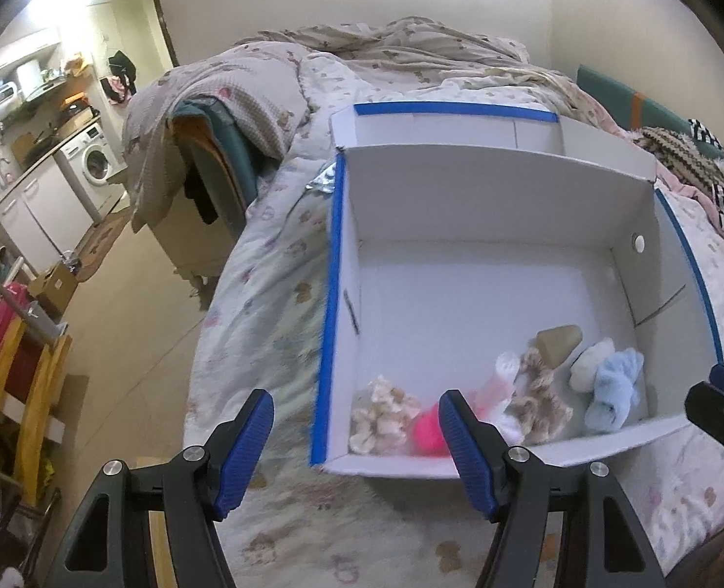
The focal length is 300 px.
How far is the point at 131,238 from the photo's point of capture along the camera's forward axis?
4.836 feet

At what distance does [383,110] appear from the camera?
403 millimetres

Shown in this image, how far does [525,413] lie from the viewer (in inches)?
8.47

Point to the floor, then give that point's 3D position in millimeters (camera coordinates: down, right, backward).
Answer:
[130, 294], at (-20, -1114, -1139)

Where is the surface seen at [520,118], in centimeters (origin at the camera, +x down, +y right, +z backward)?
(-28.8, 25.6, -37.8)

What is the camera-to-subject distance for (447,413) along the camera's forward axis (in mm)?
104

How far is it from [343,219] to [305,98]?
0.698 m

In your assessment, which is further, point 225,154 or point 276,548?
point 225,154

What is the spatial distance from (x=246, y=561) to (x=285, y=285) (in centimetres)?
29.1

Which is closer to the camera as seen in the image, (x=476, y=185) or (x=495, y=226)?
(x=476, y=185)

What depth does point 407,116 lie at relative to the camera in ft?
1.317

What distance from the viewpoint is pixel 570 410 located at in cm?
19.9

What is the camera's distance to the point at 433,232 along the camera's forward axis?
1.012 feet

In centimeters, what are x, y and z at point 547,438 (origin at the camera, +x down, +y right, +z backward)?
(12.0, 16.0, -20.0)

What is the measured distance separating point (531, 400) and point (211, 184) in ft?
1.880

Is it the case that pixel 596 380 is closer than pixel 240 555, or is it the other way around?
pixel 240 555

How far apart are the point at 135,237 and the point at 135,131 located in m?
1.305

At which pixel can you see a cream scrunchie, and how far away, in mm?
[384,415], 219 mm

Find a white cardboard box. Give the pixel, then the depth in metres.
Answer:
[482, 186], 0.248 metres

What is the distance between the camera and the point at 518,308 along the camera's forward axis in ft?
0.894

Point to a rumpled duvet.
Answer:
[399, 54]
